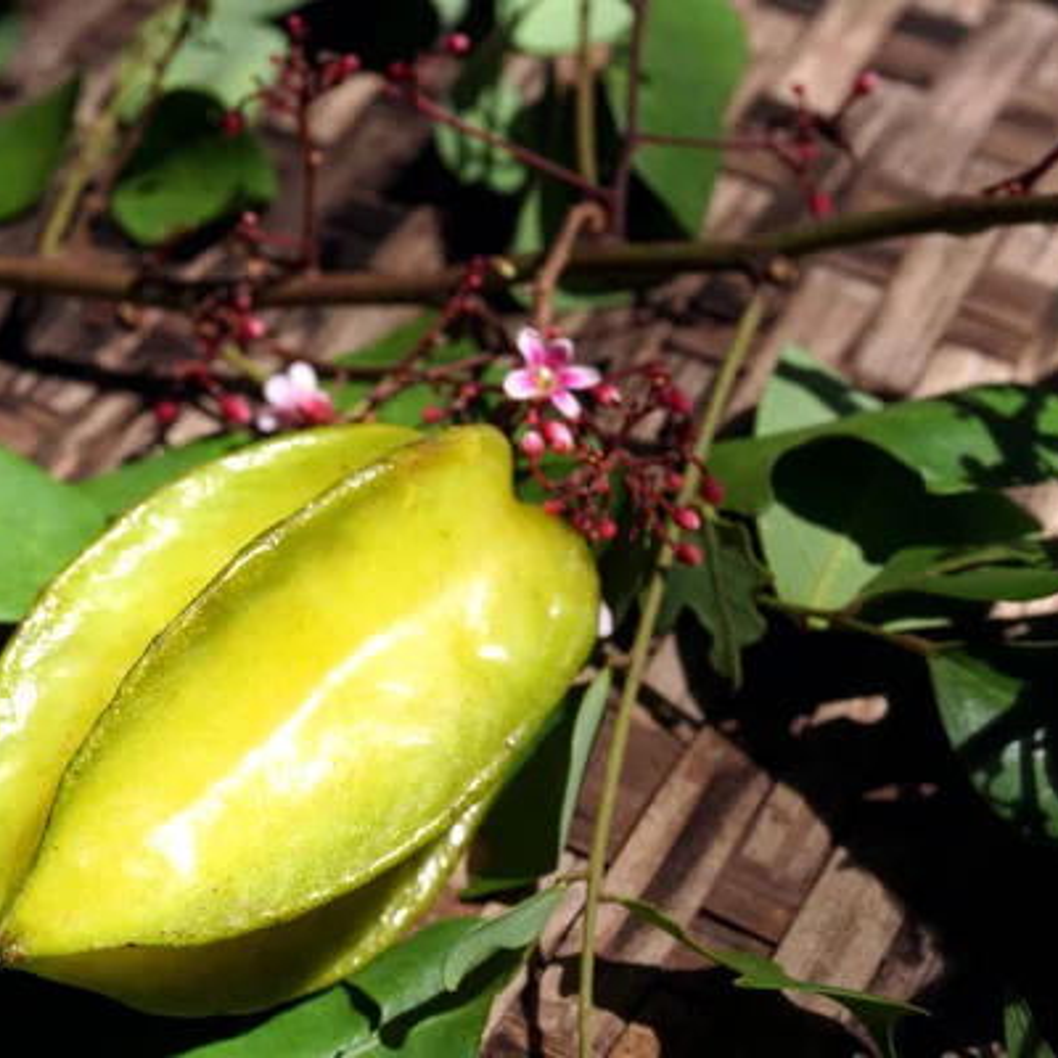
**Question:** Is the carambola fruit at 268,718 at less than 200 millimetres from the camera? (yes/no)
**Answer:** no

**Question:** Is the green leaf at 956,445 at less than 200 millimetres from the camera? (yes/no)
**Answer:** no

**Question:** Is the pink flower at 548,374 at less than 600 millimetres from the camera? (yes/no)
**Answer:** yes

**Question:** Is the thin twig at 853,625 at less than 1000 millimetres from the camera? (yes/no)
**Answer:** yes

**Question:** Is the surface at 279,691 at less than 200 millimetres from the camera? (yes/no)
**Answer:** no

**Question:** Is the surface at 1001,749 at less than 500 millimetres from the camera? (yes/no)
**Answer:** yes

